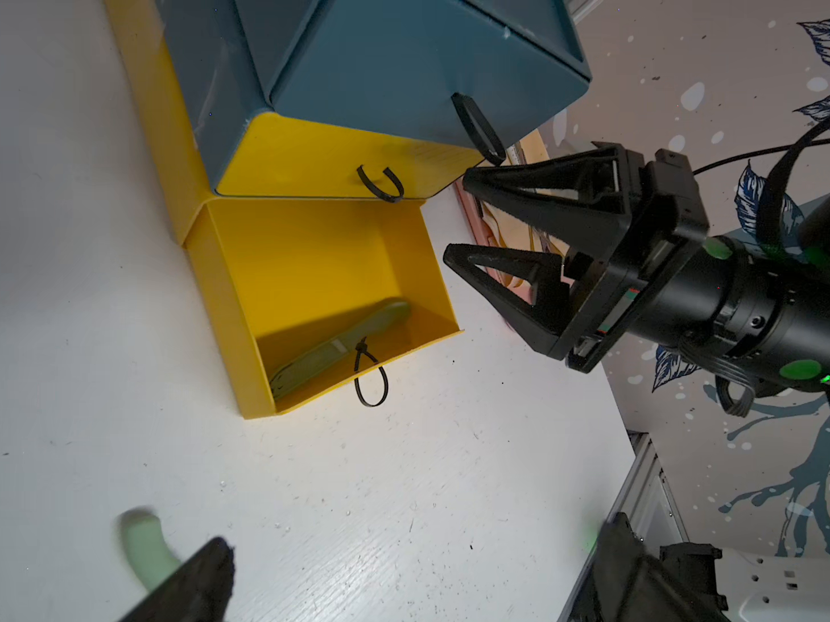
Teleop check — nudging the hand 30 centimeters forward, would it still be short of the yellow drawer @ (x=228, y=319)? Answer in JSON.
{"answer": false}

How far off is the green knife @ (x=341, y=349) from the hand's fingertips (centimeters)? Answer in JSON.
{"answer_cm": 23}

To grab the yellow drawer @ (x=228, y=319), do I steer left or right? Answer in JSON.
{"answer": "left"}

